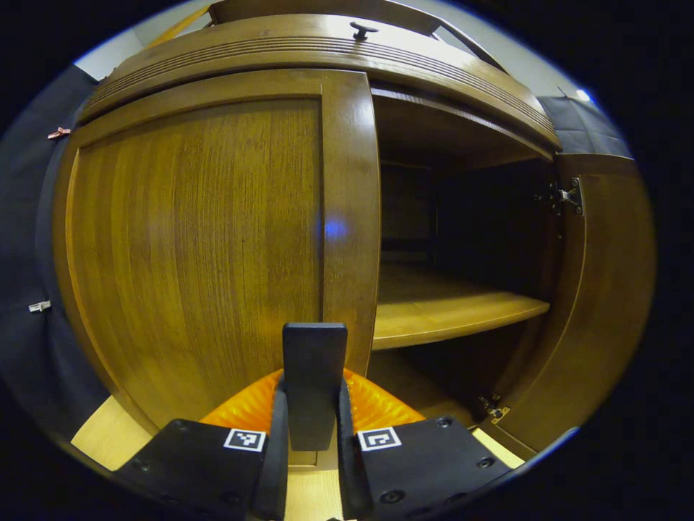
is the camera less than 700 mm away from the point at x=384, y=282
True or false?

true

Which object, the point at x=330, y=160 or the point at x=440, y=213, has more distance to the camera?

I'd go with the point at x=440, y=213.

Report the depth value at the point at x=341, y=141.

About 128 mm from the camera.

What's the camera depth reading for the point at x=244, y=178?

I'd estimate 120 mm.

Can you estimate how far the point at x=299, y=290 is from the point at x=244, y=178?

Roughly 86 mm.

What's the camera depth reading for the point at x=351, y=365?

Depth: 154 mm.

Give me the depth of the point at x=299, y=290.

That's 141 mm.

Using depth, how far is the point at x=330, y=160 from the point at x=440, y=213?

I get 410 mm.

